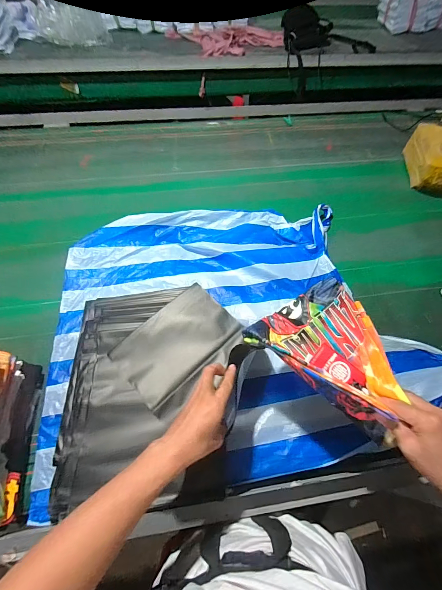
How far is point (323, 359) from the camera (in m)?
0.452
